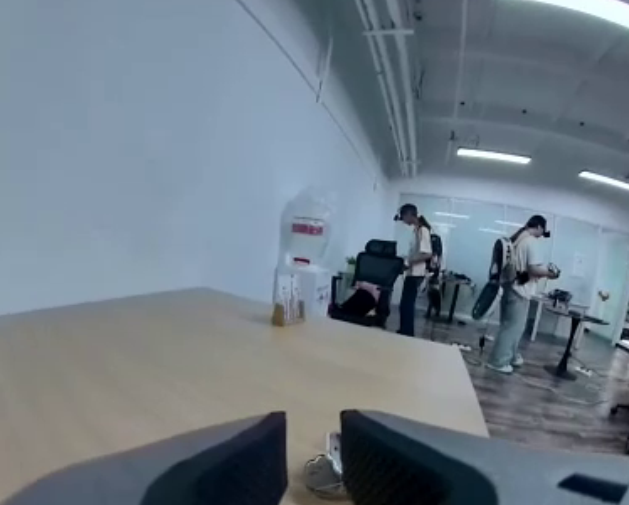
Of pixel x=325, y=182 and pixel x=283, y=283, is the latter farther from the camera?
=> nope
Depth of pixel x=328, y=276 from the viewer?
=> Around 180 cm.
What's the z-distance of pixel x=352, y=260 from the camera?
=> 314 cm from the camera.
